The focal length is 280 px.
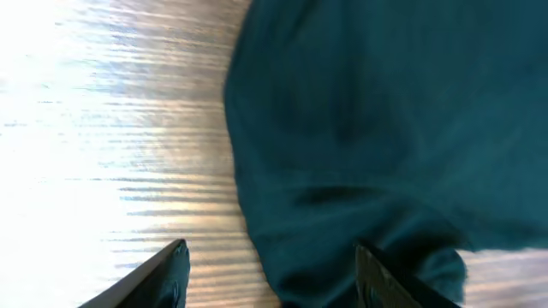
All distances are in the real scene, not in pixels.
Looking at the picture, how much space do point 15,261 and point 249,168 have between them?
11.4 cm

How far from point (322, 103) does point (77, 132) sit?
11.4 cm

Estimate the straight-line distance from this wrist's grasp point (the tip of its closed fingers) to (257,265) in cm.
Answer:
7.9

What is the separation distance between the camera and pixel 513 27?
6.67 inches

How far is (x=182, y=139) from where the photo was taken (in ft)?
0.429

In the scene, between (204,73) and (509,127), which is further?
(509,127)

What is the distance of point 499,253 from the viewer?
244 millimetres

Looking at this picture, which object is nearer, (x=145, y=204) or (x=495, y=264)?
(x=145, y=204)

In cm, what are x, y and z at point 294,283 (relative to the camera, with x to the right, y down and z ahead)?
(1.3, 8.3, 17.9)

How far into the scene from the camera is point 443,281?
19.5cm

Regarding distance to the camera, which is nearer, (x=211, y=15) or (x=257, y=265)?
(x=211, y=15)

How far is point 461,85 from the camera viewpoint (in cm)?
17.1

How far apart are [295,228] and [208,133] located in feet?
0.253

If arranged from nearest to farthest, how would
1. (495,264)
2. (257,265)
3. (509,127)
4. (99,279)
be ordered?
(99,279) < (257,265) < (509,127) < (495,264)

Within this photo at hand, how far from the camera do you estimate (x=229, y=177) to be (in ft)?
0.472

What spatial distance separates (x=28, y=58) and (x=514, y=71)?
0.263m

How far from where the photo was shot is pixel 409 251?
0.649ft

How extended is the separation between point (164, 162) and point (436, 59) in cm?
16.0

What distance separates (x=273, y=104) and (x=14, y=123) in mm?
107

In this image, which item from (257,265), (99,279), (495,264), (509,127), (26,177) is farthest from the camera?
(495,264)

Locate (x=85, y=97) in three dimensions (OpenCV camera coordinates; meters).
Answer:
(-0.078, -0.023, 0.114)

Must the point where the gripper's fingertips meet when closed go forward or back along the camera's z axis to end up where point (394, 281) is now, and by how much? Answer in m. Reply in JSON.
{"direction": "back", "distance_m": 0.030}

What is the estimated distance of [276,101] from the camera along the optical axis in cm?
13.9

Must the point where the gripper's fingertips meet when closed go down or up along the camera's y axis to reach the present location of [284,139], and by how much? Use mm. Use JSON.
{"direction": "up", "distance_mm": 42}

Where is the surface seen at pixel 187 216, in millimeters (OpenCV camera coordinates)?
(-45, 32, 143)

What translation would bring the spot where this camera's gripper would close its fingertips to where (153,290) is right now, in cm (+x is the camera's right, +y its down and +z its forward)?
(-2.9, 0.0, -2.7)

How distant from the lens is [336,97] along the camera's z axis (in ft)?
0.485
